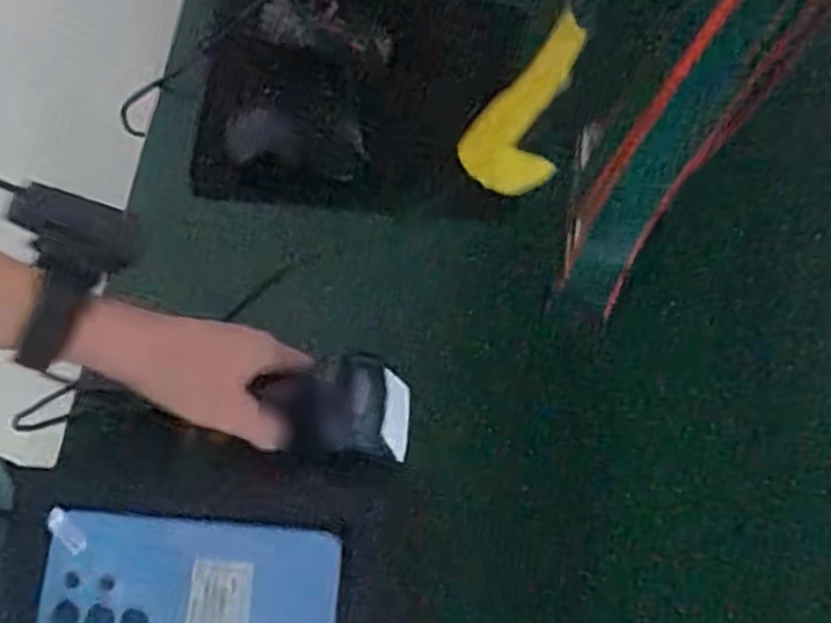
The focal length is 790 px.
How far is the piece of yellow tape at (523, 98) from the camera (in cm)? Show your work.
Edge pixels: (585, 27), (466, 176)
Real span ~ 8.2 cm
Apparent span = sqrt((585 - 466)**2 + (176 - 27)**2) = 191 px
Depth = focal length * real span / apparent span = 790 * 8.2 / 191 = 33.9 cm
